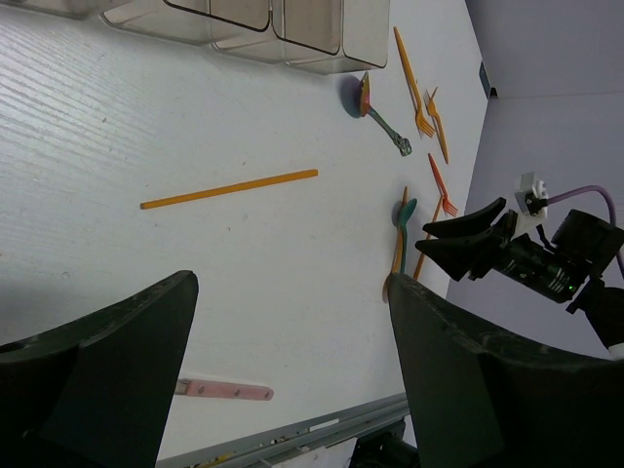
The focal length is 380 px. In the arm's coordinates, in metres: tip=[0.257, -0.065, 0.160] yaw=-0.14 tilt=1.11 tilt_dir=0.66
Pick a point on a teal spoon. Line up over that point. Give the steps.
Teal spoon: at (406, 212)
Where the gripper would land: (103, 238)
Gap right in the picture ≈ 0.425 m
Gap up in the picture ≈ -0.024 m, after correcting for the viewing angle (in raw pixels, the point is above the landing spot)
Picture right, in the arm's axes = (cos(yaw), sin(yaw)) = (cos(-0.14), sin(-0.14)) = (0.990, -0.140)
Picture up, in the arm's axes = (-sin(yaw), cos(yaw)) = (0.140, 0.990)
Move = gap right × picture right + gap up × picture up = 0.425 × (0.990, -0.140) + (-0.024) × (0.140, 0.990) = (0.417, -0.083) m
Target = tip + move = (0.257, -0.065) + (0.417, -0.083) = (0.674, -0.148) m
Length of the move = √(0.417² + (-0.083)²) = 0.425 m
Already lined up (within 0.02 m)? 0.425 ≥ 0.02, so no
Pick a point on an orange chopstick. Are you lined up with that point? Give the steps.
Orange chopstick: at (304, 175)
Where the gripper would land: (103, 238)
Gap right in the picture ≈ 0.197 m
Gap up in the picture ≈ 0.035 m
Picture right, in the arm's axes = (cos(yaw), sin(yaw)) = (cos(-0.14), sin(-0.14)) = (0.990, -0.140)
Picture up, in the arm's axes = (-sin(yaw), cos(yaw)) = (0.140, 0.990)
Move = gap right × picture right + gap up × picture up = 0.197 × (0.990, -0.140) + 0.035 × (0.140, 0.990) = (0.200, 0.007) m
Target = tip + move = (0.257, -0.065) + (0.200, 0.007) = (0.457, -0.058) m
Length of the move = √(0.200² + 0.007²) = 0.200 m
Lined up (within 0.02 m)? 0.200 ≥ 0.02, so no
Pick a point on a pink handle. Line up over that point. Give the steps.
Pink handle: at (207, 389)
Where the gripper would land: (103, 238)
Gap right in the picture ≈ 0.069 m
Gap up in the picture ≈ -0.137 m
Picture right, in the arm's axes = (cos(yaw), sin(yaw)) = (cos(-0.14), sin(-0.14)) = (0.990, -0.140)
Picture up, in the arm's axes = (-sin(yaw), cos(yaw)) = (0.140, 0.990)
Move = gap right × picture right + gap up × picture up = 0.069 × (0.990, -0.140) + (-0.137) × (0.140, 0.990) = (0.049, -0.145) m
Target = tip + move = (0.257, -0.065) + (0.049, -0.145) = (0.306, -0.210) m
Length of the move = √(0.049² + (-0.145)²) = 0.153 m
Already lined up (within 0.02 m)? 0.153 ≥ 0.02, so no
